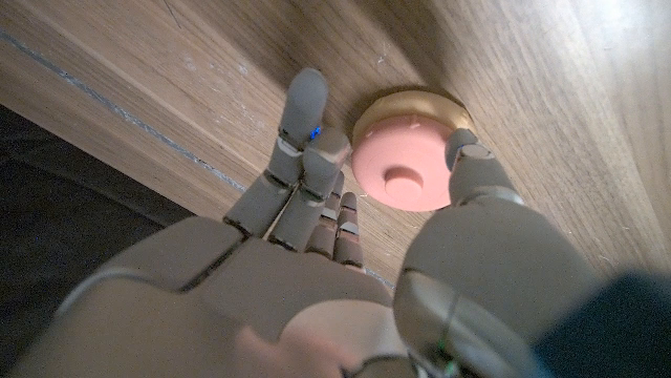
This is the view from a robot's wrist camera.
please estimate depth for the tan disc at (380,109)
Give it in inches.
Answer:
Approx. 6.0 in.
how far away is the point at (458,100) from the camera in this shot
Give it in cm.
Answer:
Approx. 14.9 cm.
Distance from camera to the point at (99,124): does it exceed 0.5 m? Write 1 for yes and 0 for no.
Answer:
0
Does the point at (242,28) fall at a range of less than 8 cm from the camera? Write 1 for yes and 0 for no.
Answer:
0
